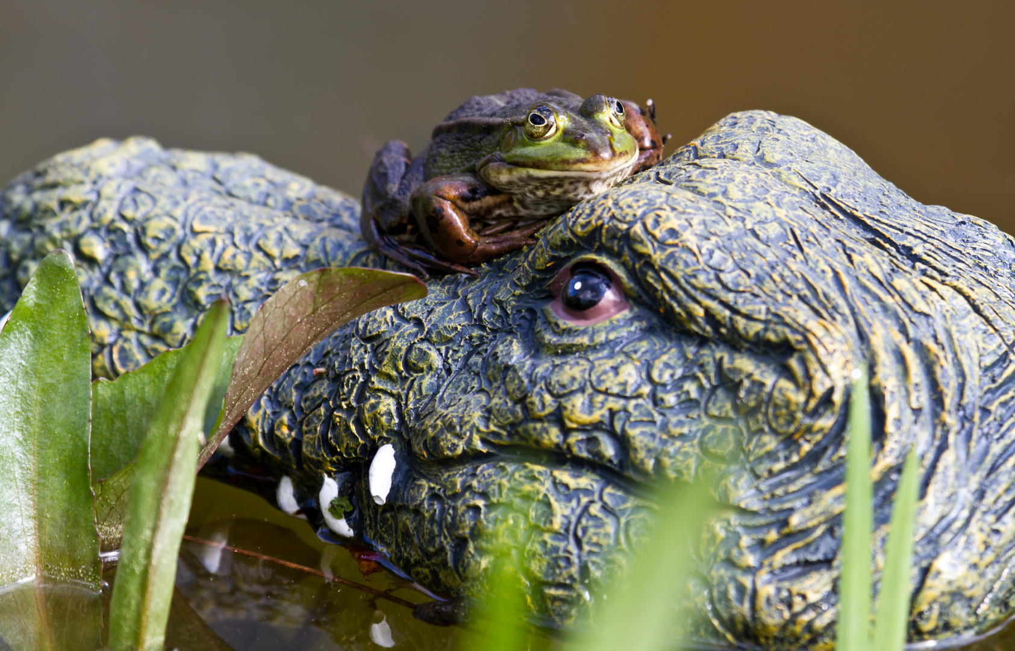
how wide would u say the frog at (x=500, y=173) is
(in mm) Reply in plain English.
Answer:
Edge to edge, the frog at (x=500, y=173) spans 33 mm.
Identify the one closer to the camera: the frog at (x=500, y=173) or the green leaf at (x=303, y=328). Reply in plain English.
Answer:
In the depth comparison of the frog at (x=500, y=173) and the green leaf at (x=303, y=328), the closer one is the green leaf.
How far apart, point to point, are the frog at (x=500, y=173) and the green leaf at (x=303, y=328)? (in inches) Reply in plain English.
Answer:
The green leaf at (x=303, y=328) lies at a distance from the frog at (x=500, y=173) of about 2.3 in.
